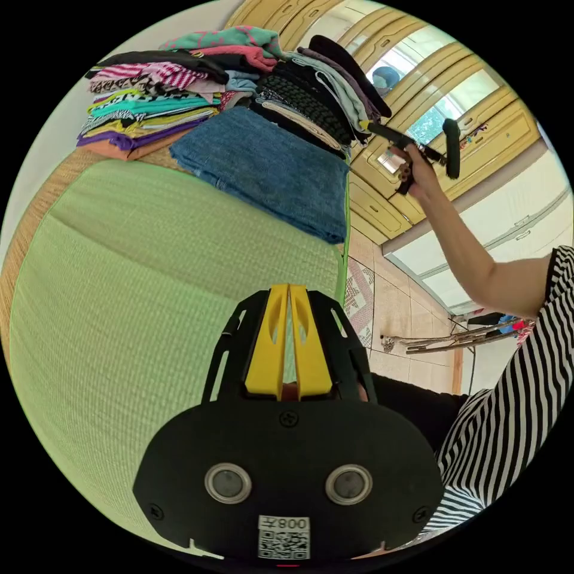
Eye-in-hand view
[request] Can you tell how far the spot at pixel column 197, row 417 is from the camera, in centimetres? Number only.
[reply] 4.5
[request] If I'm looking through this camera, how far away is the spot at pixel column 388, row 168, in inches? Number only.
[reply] 35.7
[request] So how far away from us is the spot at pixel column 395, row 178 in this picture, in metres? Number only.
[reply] 0.949
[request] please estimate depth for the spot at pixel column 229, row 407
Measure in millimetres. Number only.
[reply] 50
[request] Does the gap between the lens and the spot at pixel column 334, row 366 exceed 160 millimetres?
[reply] no
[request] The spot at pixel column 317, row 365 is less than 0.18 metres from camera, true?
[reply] yes
